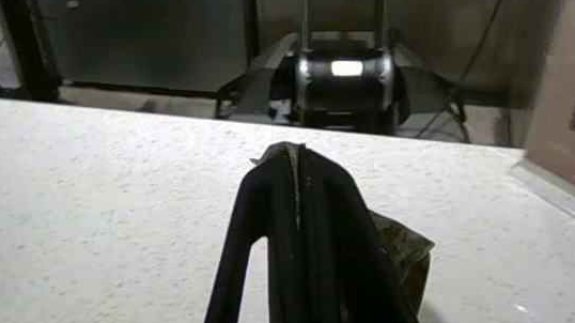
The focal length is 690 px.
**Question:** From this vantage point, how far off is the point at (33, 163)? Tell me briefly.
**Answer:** From where the picture was taken, the point at (33, 163) is about 0.60 m away.

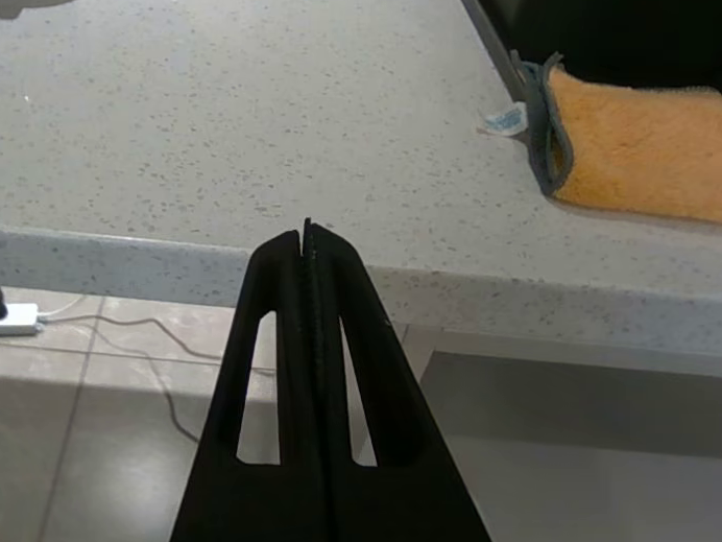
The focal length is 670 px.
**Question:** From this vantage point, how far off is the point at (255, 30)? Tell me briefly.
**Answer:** From where the picture was taken, the point at (255, 30) is about 0.46 m away.

